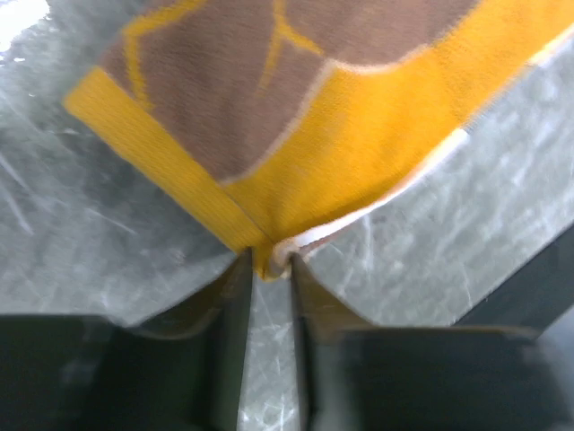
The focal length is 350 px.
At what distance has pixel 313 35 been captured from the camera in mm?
125

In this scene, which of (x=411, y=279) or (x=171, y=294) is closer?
(x=171, y=294)

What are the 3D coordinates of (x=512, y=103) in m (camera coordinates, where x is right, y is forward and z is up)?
(0.123, 0.188, 0.062)

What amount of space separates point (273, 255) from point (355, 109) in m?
0.072

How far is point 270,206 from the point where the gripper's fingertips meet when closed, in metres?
0.022

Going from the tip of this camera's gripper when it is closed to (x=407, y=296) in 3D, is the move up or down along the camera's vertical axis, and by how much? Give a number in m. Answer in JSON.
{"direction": "down", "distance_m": 0.035}

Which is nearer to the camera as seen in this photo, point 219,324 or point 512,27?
point 219,324

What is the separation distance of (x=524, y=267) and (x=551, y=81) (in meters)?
0.150

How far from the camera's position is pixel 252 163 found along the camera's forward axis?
139 mm

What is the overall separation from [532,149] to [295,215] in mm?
164

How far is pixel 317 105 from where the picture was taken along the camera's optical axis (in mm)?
138

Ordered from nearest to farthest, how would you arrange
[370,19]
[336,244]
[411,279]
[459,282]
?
[370,19] < [336,244] < [411,279] < [459,282]

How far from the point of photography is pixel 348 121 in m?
0.145

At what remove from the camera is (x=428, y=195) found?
0.195 m

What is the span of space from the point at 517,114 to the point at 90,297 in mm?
233

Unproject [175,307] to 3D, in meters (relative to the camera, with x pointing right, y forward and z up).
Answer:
(-0.027, 0.087, -0.022)

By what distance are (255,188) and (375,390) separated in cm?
11.9

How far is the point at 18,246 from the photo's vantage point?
122 millimetres

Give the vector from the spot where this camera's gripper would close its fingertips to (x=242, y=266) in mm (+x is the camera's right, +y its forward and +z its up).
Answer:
(-9, -28, 1)

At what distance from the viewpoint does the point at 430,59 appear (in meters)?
0.147

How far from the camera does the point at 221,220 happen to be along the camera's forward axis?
0.146 metres

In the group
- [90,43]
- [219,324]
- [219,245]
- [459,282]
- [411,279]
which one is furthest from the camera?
[459,282]

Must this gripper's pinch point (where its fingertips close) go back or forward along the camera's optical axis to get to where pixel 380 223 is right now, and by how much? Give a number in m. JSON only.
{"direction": "forward", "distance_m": 0.041}

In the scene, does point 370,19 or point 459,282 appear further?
point 459,282

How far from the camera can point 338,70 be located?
134 mm

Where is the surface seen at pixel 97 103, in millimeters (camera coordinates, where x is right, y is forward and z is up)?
(-60, 111, 36)

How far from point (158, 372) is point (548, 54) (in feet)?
0.759
